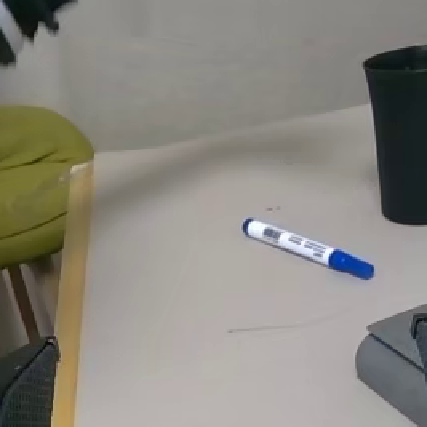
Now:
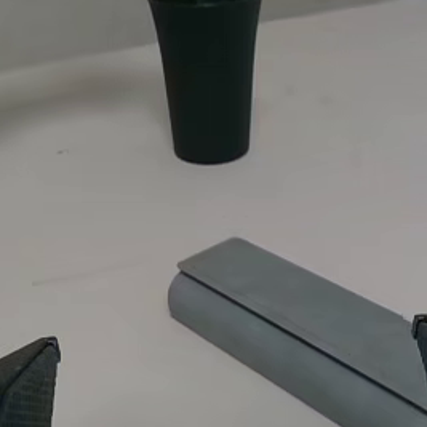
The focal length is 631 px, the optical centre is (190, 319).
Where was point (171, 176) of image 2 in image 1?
[378, 237]
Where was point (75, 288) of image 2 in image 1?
[268, 341]
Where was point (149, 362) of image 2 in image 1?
[330, 420]
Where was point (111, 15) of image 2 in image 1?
[336, 75]
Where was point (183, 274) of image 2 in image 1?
[372, 336]
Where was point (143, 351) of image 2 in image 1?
[325, 408]
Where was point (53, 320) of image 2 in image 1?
[243, 370]
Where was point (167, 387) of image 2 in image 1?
out of view
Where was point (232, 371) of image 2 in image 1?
out of view
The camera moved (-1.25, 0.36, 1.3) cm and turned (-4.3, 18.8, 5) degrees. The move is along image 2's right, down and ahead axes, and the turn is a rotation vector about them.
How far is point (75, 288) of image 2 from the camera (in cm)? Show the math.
Match in image 1: (268, 341)
Lens distortion: small
With the camera's turn undone = (268, 341) rotated by (4.3, -18.8, -5) degrees = (58, 295)
Disparity in x = 58 − 75 = -17 px
Pixels from centre = 58 − 190 = -132 px
Depth = (focal length × move right − pixels from centre × move ahead) / disparity = (631 × (-1.25) − (-132) × 1.3) / (-17) = (-788.75 − (-171.6)) / (-17) = -617.15 / (-17) = 36.3 cm
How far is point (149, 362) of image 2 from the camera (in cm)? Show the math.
Match in image 1: (330, 420)
Lens distortion: small
With the camera's turn undone = (330, 420) rotated by (4.3, -18.8, -5) degrees = (126, 367)
Disparity in x = 126 − 149 = -23 px
Pixels from centre = 126 − 190 = -64 px
Depth = (focal length × move right − pixels from centre × move ahead) / disparity = (631 × (-1.25) − (-64) × 1.3) / (-23) = (-788.75 − (-83.2)) / (-23) = -705.55 / (-23) = 30.7 cm
